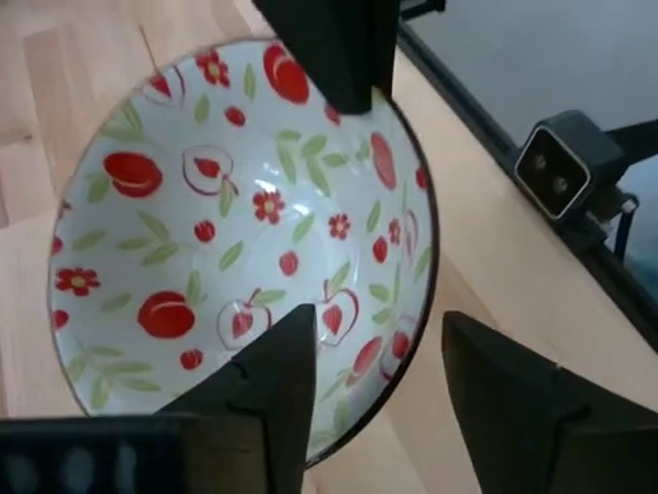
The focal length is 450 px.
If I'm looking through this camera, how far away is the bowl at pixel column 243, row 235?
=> Roughly 15.3 centimeters from the viewpoint.
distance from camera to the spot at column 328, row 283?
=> It's 14.1 centimeters away.
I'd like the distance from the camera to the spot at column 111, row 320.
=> 14.0 centimeters from the camera.
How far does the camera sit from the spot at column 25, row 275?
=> I'd estimate 27.5 centimeters.
